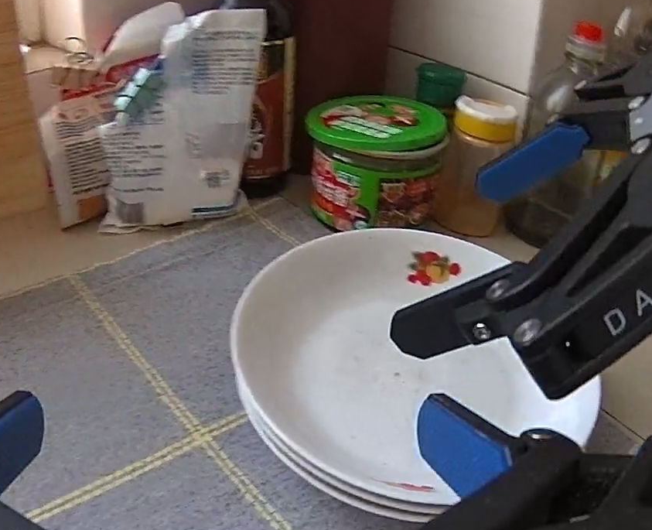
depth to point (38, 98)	39 centimeters
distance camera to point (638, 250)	12 centimeters
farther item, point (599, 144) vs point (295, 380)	Point (295, 380)
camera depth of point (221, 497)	24 centimeters
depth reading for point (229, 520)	23 centimeters
